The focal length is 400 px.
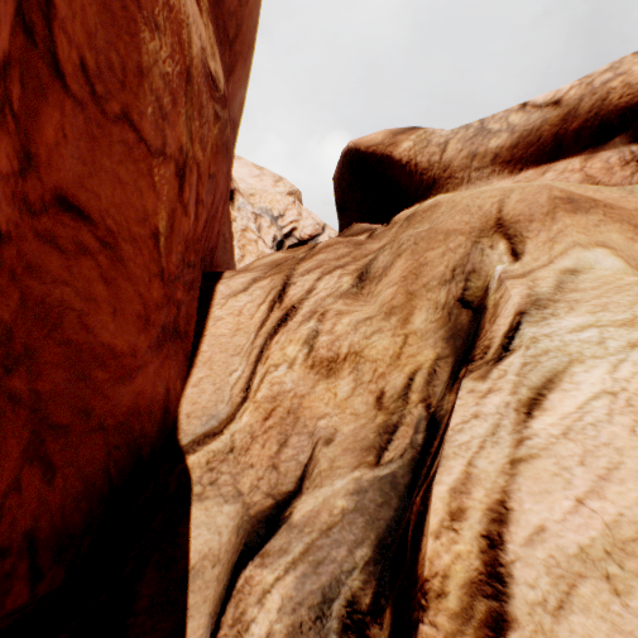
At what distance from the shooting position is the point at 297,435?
472 cm

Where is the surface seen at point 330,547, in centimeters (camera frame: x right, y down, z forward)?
(11, 206, 362)

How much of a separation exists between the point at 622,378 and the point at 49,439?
4.21 m

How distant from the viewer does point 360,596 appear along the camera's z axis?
334cm

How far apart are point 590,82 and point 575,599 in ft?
24.7

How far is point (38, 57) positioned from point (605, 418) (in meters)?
4.03

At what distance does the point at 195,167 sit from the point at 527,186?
4.14 meters

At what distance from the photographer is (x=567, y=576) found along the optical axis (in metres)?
1.87

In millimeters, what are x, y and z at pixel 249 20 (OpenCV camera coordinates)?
(-1305, -5674, 7811)

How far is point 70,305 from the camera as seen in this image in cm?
310

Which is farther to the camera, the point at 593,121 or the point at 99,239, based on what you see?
the point at 593,121

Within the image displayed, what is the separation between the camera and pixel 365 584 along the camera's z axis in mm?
3387

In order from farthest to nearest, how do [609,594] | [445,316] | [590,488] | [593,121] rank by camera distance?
1. [593,121]
2. [445,316]
3. [590,488]
4. [609,594]

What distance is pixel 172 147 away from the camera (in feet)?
13.2

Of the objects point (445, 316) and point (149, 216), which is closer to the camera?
point (149, 216)

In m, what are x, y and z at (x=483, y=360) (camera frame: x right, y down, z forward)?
(1.48, 0.38, 3.57)

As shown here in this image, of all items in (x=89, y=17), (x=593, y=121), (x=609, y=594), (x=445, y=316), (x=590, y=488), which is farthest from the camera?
(x=593, y=121)

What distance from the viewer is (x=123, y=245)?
140 inches

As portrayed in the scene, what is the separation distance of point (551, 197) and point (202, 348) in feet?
16.2

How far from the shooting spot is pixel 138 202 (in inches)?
148

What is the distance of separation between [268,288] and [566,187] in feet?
14.7

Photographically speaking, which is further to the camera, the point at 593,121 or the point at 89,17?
the point at 593,121

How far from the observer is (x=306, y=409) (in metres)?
4.84
